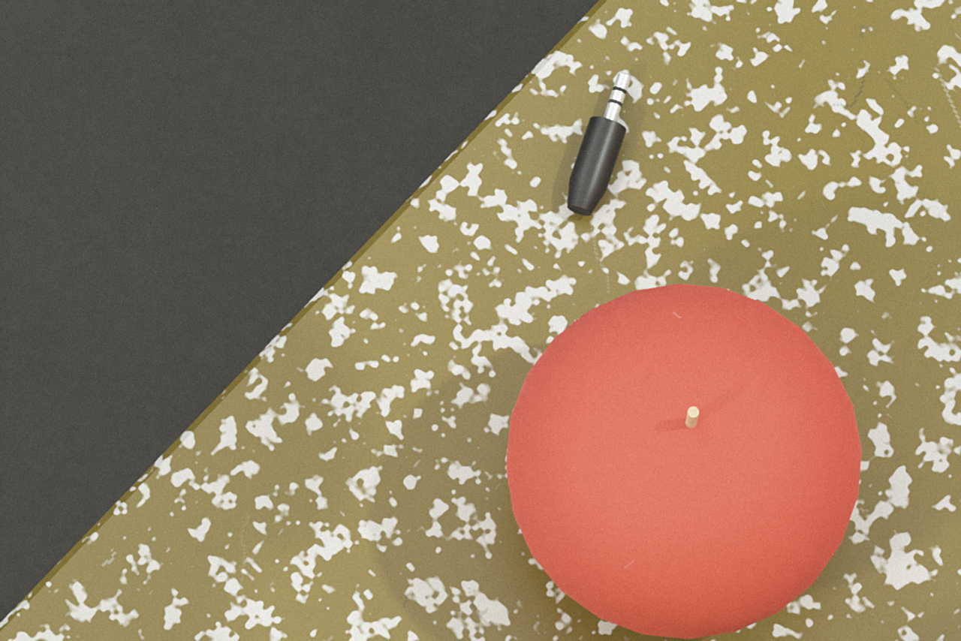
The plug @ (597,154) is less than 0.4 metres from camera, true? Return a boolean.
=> False
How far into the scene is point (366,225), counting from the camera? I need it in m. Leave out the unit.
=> 1.87
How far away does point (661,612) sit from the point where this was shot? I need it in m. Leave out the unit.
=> 0.84
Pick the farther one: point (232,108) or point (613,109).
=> point (232,108)
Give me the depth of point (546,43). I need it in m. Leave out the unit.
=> 1.89
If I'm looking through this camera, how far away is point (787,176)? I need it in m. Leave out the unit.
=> 0.92
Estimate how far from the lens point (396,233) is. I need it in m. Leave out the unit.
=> 0.92
